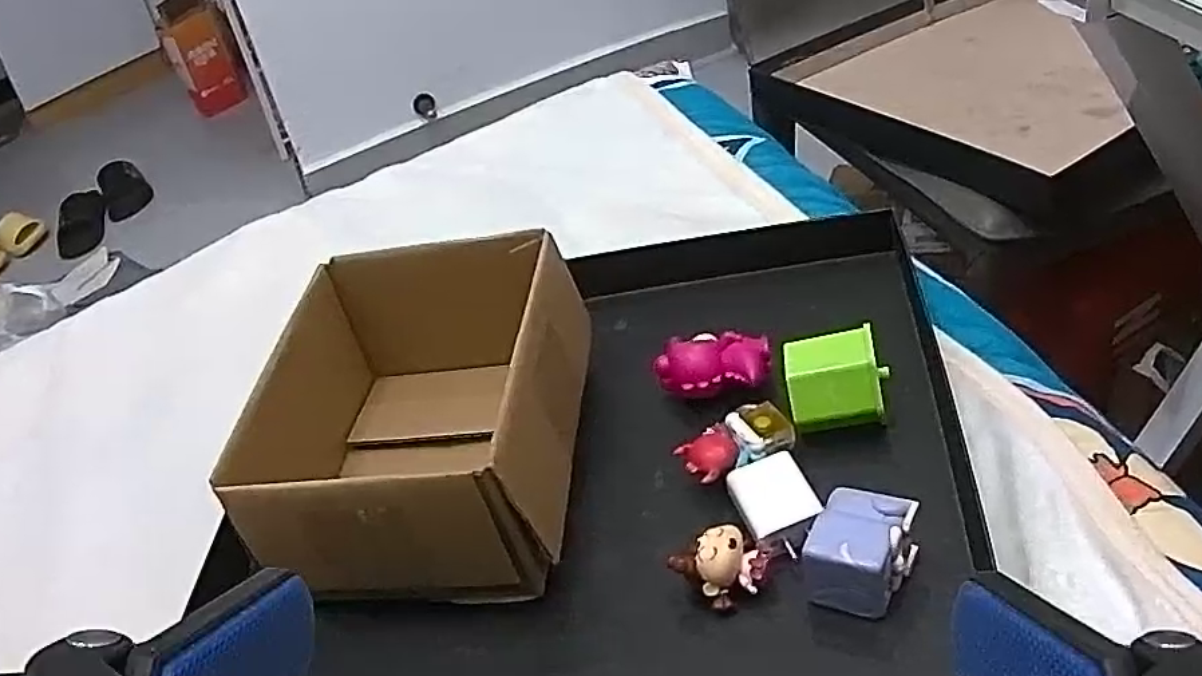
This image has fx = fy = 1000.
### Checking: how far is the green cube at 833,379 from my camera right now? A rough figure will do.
52cm

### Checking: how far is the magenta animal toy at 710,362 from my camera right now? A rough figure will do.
57cm

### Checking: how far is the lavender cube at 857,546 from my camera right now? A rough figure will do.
44cm

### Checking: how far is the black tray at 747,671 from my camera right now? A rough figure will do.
45cm

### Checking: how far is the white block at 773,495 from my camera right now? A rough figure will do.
50cm

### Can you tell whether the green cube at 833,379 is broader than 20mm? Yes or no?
yes

